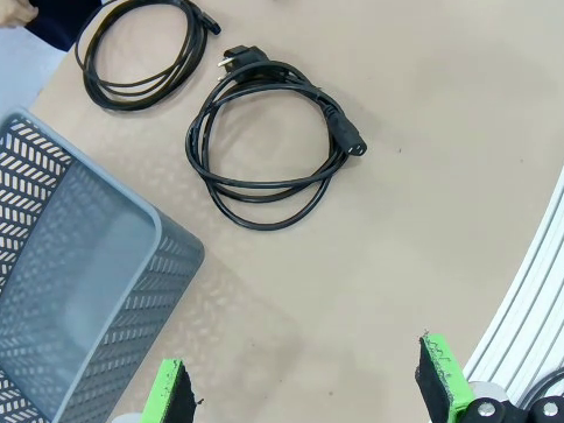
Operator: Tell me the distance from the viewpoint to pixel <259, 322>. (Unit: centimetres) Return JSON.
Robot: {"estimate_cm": 39.1}
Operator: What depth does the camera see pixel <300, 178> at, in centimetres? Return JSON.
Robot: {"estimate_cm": 39.0}
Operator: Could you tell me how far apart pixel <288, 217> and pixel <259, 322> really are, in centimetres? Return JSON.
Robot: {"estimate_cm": 10.4}
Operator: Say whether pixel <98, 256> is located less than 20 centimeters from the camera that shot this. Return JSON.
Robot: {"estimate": false}
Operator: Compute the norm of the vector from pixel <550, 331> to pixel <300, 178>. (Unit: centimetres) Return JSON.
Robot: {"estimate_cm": 31.2}
